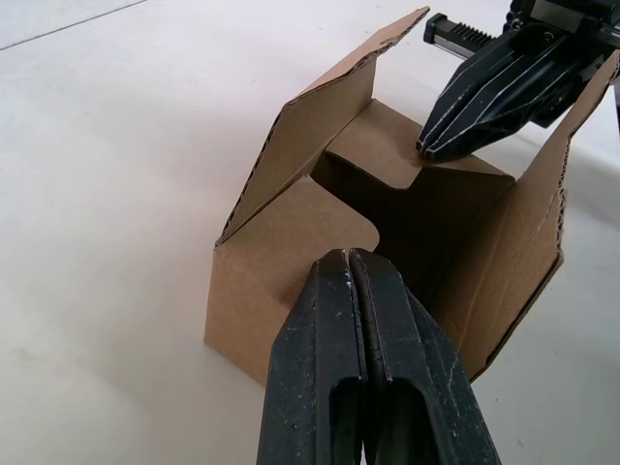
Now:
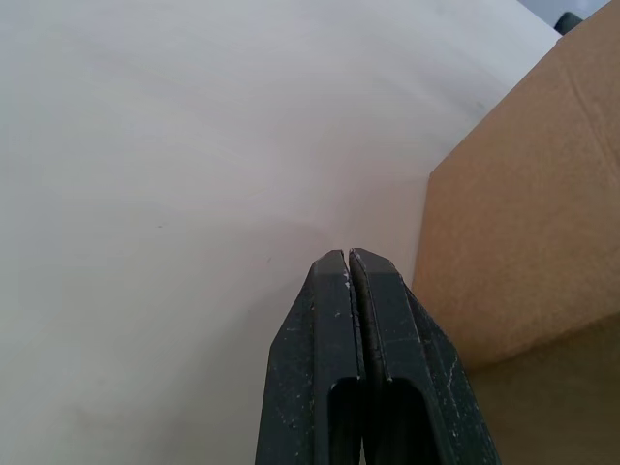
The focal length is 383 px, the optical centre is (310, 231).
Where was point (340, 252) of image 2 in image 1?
on the gripper
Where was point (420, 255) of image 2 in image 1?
hidden
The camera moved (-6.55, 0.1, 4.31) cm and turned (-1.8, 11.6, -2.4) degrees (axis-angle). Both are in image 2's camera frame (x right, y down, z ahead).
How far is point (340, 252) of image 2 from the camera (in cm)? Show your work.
Same point in image 1: it moves with the camera, so can't triangulate
Depth ≈ 8.6 cm
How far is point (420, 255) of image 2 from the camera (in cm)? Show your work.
Same point in image 1: hidden, so can't triangulate
Depth ≈ 12.3 cm
